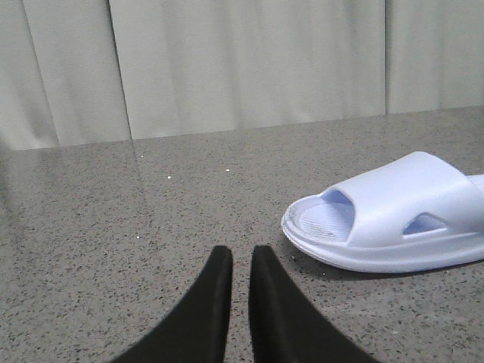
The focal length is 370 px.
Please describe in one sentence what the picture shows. A white slipper lies on the right side of a speckled grey surface, with a pale curtain-like backdrop behind it and dark gripper fingers visible at the bottom edge.
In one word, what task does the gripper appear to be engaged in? Grasping
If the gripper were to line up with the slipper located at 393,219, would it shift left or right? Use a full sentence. In this image, the slipper located at 393,219 sits on the gripper's right.
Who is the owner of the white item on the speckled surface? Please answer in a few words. The photo cannot tell.
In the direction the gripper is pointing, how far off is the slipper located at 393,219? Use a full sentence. The fingertips would come level with the slipper located at 393,219 after a forward move of 12.1 cm.
